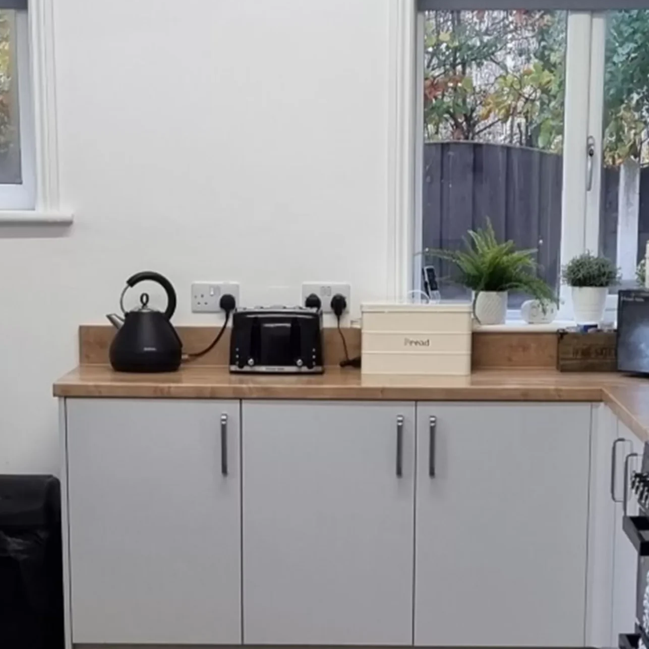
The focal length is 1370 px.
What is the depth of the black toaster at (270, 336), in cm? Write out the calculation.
Opposite edges: (229, 340), (322, 339)
Real size ≈ 26.6 cm
Size in pixels = √((322 - 229)² + (340 - 339)²) = 93 px
Depth = focal length · real size / size in pixels = 1370 · 26.6 / 93 = 391.8 cm
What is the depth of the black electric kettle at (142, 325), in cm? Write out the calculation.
Opposite edges: (146, 271), (146, 373)
Real size ≈ 28.8 cm
Size in pixels = 373 - 271 = 102 px
Depth = focal length · real size / size in pixels = 1370 · 28.8 / 102 = 386.8 cm
